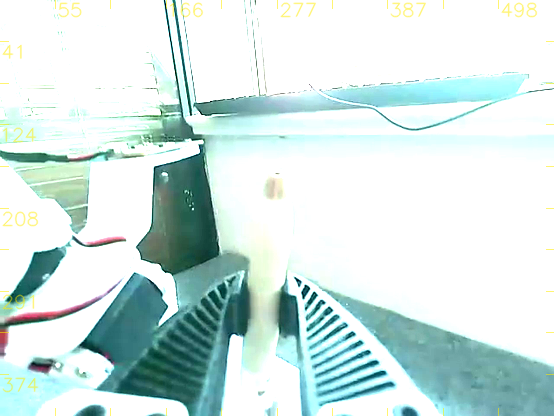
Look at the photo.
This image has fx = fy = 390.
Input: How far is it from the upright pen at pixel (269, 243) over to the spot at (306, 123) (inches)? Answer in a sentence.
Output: From the upright pen at pixel (269, 243) to the spot at (306, 123) it is 16.3 inches.
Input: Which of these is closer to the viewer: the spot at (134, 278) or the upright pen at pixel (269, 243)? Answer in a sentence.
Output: Depth-wise, of the spot at (134, 278) and the upright pen at pixel (269, 243), the nearer is the upright pen at pixel (269, 243).
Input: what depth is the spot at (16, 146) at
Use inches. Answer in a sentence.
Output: The spot at (16, 146) has a depth from the camera of 23.4 inches.
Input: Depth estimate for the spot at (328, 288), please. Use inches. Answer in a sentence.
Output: The photo places the spot at (328, 288) at a depth of 23.0 inches.
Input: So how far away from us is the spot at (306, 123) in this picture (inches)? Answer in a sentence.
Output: In this image, the depth of the spot at (306, 123) is roughly 19.8 inches.
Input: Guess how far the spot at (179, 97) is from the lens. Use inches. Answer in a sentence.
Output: The spot at (179, 97) has a depth from the camera of 29.4 inches.
